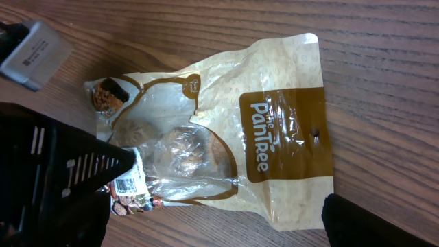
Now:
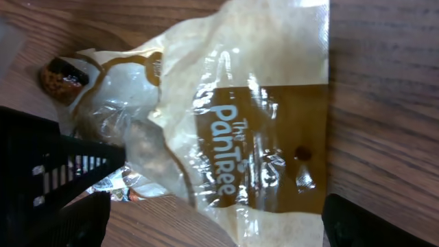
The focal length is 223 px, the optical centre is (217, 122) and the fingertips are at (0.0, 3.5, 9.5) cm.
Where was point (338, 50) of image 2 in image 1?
[328, 79]
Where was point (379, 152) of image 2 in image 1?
[357, 154]
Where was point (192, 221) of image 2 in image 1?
[203, 215]
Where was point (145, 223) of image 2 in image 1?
[156, 220]
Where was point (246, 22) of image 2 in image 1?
[271, 51]
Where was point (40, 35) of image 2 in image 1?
[77, 49]
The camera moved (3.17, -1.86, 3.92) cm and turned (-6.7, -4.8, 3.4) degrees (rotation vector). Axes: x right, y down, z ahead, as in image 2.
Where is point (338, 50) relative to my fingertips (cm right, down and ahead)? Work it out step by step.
Match in image 1: (328, 79)
Lens distortion: small
Without the rotation = (328, 79) rotated by (6.7, 4.8, -3.4) degrees = (353, 41)
Disparity in x = 353 - 338 = 15 px
Pixels from centre = 353 - 217 = 136 px
Depth = (focal length * move right - pixels from centre * move ahead) / disparity = (223 * 3.17 - 136 * 3.92) / 15 = (706.91 - 533.12) / 15 = 173.79 / 15 = 11.6 cm
Right of the camera = (x - centre x) * depth / focal length = (338 - 217) * 11.6 / 223 = 6.3 cm
Down from the camera = (y - centre y) * depth / focal length = (50 - 122) * 11.6 / 223 = -3.7 cm
From the fingertips = (right, down, depth) - fingertips = (6.3, -3.7, 11.6) - (0.0, 3.5, 9.5) = (6.3, -7.2, 2.1) cm
Would the fingertips close on that exact spot? no
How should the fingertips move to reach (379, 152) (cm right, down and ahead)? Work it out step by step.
Match in image 1: (357, 154)
Lens distortion: small
Without the rotation = (357, 154) rotated by (6.7, 4.8, -3.4) degrees = (384, 119)
Disparity in y = 119 - 152 = -33 px
Pixels from centre = 119 - 122 = -3 px
Depth = (focal length * move down - pixels from centre * move ahead) / disparity = (223 * (-1.86) - (-3) * 3.92) / (-33) = (-414.78 - (-11.76)) / (-33) = -403.02 / (-33) = 12.2 cm
Right of the camera = (x - centre x) * depth / focal length = (379 - 217) * 12.2 / 223 = 8.9 cm
Down from the camera = (y - centre y) * depth / focal length = (152 - 122) * 12.2 / 223 = 1.6 cm
From the fingertips = (right, down, depth) - fingertips = (8.9, 1.6, 12.2) - (0.0, 3.5, 9.5) = (8.9, -1.9, 2.7) cm
Would the fingertips close on that exact spot? no
